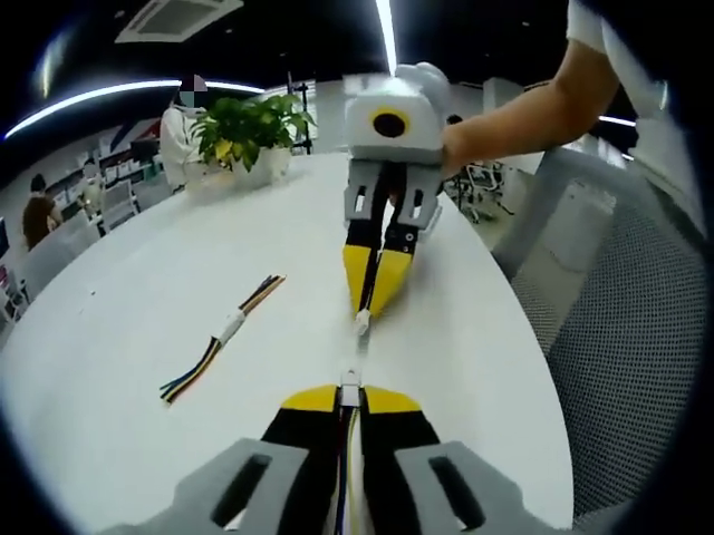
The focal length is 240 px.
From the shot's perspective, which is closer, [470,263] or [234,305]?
[234,305]

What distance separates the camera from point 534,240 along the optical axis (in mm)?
230

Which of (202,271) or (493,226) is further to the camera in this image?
(493,226)

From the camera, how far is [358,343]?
166 millimetres

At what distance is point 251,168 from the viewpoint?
58.0cm

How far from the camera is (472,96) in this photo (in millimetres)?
3320

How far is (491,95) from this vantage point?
294.8 centimetres

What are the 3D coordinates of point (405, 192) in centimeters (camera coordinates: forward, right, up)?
(17.8, 4.0, 6.7)

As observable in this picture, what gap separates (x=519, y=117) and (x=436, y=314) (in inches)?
10.52

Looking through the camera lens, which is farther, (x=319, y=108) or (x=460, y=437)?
(x=319, y=108)

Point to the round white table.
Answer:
(145, 301)

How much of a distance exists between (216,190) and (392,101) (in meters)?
0.639

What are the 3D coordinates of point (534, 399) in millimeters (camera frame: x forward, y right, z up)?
(108, 122, -84)

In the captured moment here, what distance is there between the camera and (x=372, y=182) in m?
0.183

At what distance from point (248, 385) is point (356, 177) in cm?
18.0

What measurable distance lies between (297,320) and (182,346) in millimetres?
109

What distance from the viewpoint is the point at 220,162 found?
22.50 inches

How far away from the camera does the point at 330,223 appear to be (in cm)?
36.3
